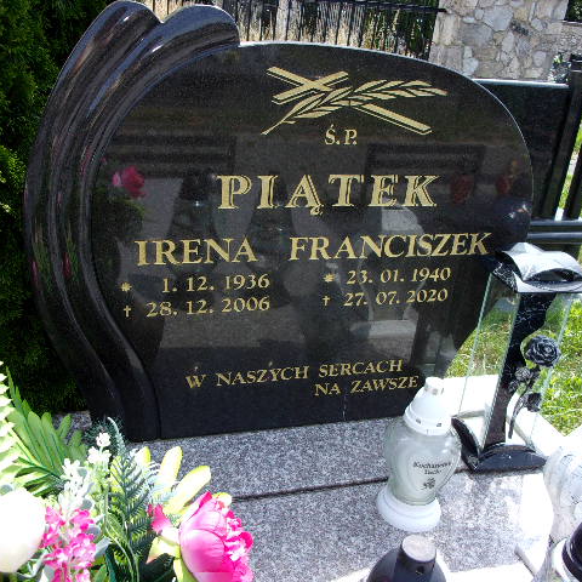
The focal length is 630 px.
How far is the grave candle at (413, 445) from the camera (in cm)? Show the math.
Edge pixels: (431, 376), (412, 532)
Physical size ≈ 29.5 cm
Size in the image = √((431 − 412)² + (532 − 376)²) = 157 px
Depth = focal length × physical size ÷ size in the image = 630 × 29.5 ÷ 157 = 118.4 cm
